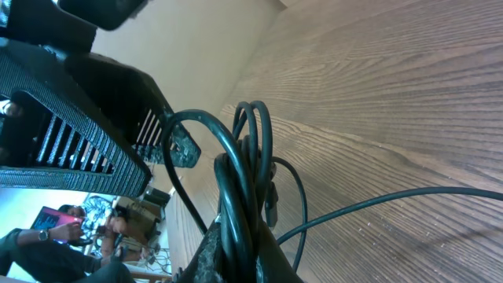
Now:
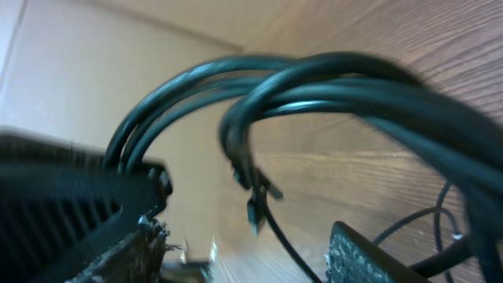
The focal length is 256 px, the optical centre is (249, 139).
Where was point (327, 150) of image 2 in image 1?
[317, 123]
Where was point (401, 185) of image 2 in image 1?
[371, 174]
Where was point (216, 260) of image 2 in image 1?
[174, 196]
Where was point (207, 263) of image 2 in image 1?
[167, 195]
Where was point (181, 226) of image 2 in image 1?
hidden
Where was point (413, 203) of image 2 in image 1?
[374, 194]
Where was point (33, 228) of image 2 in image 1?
moved
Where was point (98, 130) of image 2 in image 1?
hidden
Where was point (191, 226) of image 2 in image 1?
hidden
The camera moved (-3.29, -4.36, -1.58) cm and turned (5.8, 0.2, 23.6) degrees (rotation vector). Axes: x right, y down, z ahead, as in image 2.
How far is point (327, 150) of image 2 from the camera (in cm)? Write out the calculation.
Match in image 1: (317, 123)
Lens distortion: small
Without the rotation = (317, 123) rotated by (-5.8, -0.2, -23.6) degrees = (309, 123)
Parallax in y = 123 - 150 = -27 px
Pixels from centre = 123 - 139 = -16 px
Depth = (focal length × move down - pixels from centre × move ahead) / parallax = (256 × (-4.36) - (-16) × (-1.58)) / (-27) = (-1116.16 - 25.28) / (-27) = -1141.44 / (-27) = 42.3 cm
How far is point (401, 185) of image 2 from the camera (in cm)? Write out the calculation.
Match in image 1: (371, 174)
Lens distortion: small
Without the rotation = (371, 174) rotated by (-5.8, -0.2, -23.6) degrees = (380, 148)
Parallax in y = 148 - 185 = -37 px
Pixels from centre = 148 - 139 = 9 px
Depth = (focal length × move down - pixels from centre × move ahead) / parallax = (256 × (-4.36) - 9 × (-1.58)) / (-37) = (-1116.16 - (-14.22)) / (-37) = -1101.94 / (-37) = 29.8 cm
